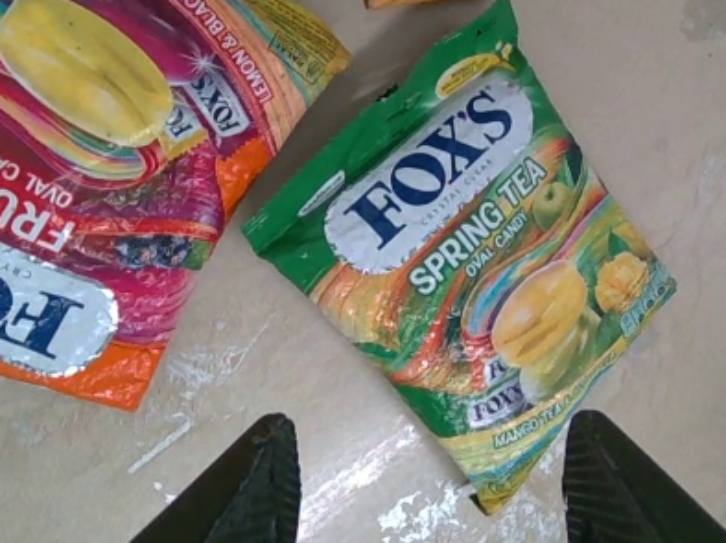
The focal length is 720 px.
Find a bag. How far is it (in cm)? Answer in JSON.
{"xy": [70, 92], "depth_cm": 20.8}
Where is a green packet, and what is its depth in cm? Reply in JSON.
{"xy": [452, 231], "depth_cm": 26.9}
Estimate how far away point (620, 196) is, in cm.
33.4
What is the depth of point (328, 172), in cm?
25.9
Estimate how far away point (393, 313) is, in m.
0.262
